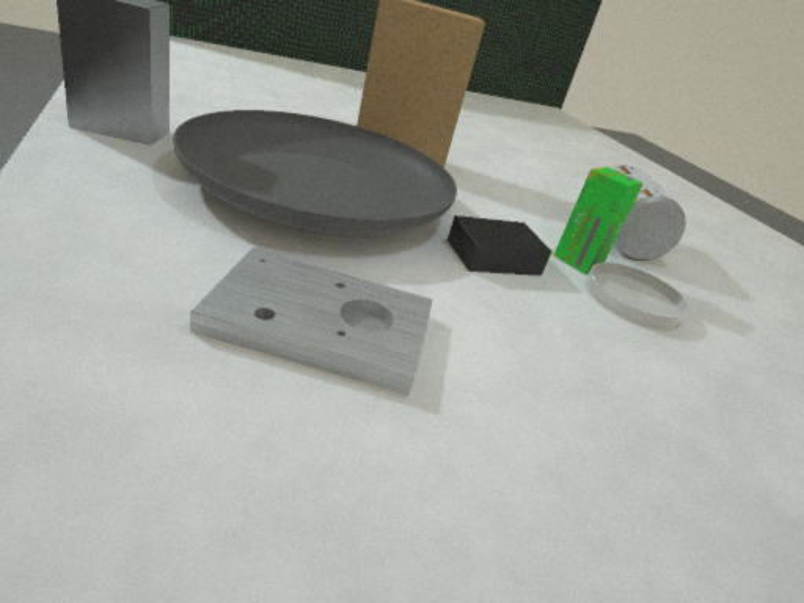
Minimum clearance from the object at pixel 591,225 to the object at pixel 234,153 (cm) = 11.2
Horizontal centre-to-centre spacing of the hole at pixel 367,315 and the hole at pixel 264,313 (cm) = 6.6
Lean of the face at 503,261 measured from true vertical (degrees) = 0
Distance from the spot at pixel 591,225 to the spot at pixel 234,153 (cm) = 36.6
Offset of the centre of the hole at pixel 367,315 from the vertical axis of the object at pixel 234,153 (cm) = 23.4
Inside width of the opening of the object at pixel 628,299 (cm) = 8.8
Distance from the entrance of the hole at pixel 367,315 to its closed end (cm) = 0.9
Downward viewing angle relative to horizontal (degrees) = 31
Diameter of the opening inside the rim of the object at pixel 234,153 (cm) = 26.7
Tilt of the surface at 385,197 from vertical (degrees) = 90
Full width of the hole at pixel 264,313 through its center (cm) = 1.3
